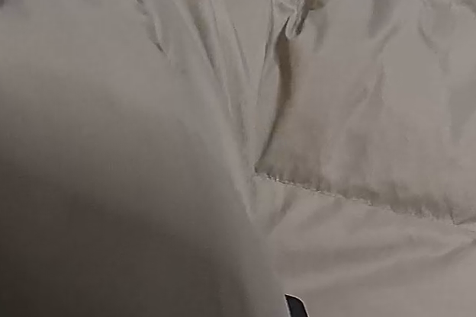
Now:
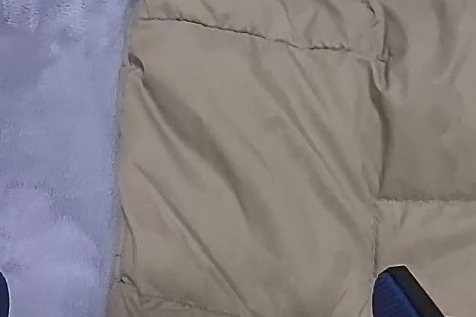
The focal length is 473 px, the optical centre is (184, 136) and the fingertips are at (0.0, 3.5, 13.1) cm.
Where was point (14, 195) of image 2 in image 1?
out of view
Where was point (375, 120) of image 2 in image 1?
[274, 76]
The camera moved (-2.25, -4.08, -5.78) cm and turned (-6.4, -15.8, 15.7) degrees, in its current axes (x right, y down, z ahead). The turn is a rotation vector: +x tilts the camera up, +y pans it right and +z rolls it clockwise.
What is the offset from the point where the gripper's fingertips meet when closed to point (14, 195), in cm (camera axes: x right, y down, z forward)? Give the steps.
Match in image 1: out of view, so can't triangulate
Depth ~ 23.1 cm
Right of the camera ~ -8.8 cm
Down from the camera ~ 3.0 cm
From the fingertips = (right, down, depth) - fingertips = (-8.8, 3.0, 23.1) - (0.0, 3.5, 13.1) = (-8.8, -0.5, 10.0) cm
Would the fingertips close on that exact spot? no
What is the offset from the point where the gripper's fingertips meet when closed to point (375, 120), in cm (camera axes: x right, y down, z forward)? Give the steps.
Match in image 1: (274, 76)
Lens distortion: large, but it mostly cancels out here
Corrected for the turn = (274, 76) rotated by (6.4, 15.8, -15.7) degrees = (392, -31)
Disparity in y = -31 - 120 = -151 px
Pixels from centre = -31 - 136 = -167 px
Depth = (focal length * move down - pixels from centre * move ahead) / disparity = (473 * (-4.08) - (-167) * (-5.78)) / (-151) = (-1929.84 - 965.26) / (-151) = -2895.1 / (-151) = 19.2 cm
Right of the camera ~ 8.2 cm
Down from the camera ~ -0.7 cm
From the fingertips = (right, down, depth) - fingertips = (8.2, -0.7, 19.2) - (0.0, 3.5, 13.1) = (8.2, -4.2, 6.1) cm
Would the fingertips close on that exact spot? no
